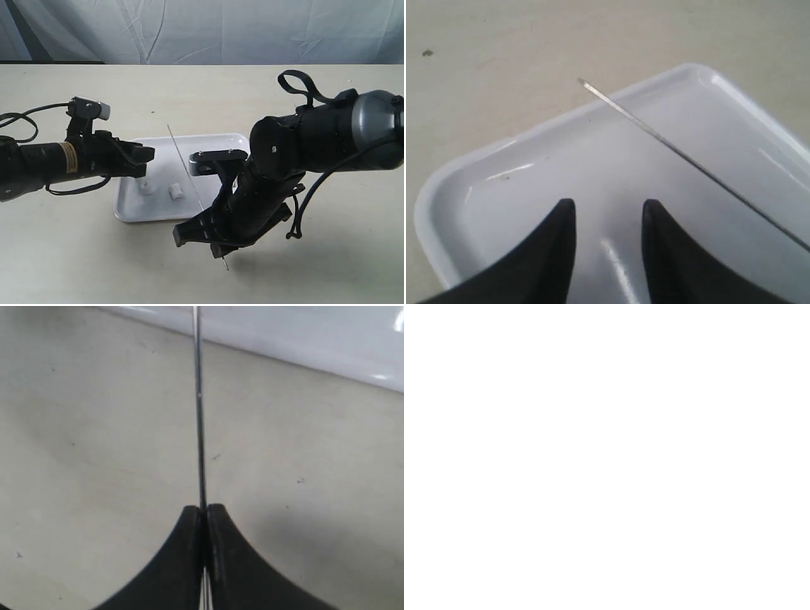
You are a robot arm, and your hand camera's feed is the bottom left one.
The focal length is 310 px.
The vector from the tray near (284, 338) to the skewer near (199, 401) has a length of 1.7 inches.
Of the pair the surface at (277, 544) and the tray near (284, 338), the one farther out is the surface at (277, 544).
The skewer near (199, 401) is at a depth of 5.6 inches.
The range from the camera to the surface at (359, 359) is 4.7 inches.
